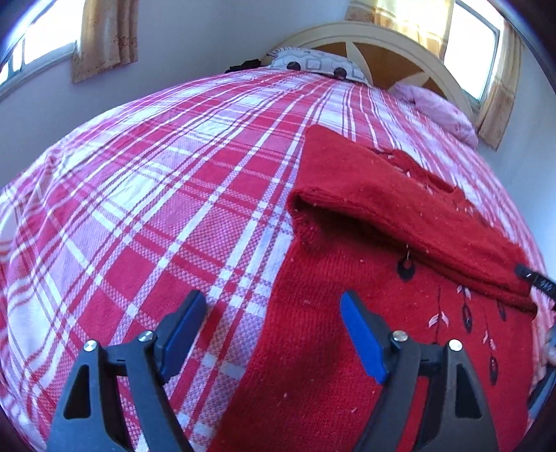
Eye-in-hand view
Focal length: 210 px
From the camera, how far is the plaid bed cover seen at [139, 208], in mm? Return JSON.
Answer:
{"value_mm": 154}
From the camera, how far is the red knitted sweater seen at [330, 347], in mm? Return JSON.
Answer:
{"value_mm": 101}
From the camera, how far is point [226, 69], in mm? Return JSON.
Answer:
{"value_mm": 1388}
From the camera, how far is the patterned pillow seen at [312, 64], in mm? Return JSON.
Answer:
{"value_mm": 875}
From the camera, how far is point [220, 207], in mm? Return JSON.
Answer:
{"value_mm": 167}
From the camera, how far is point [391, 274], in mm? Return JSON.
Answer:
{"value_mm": 139}
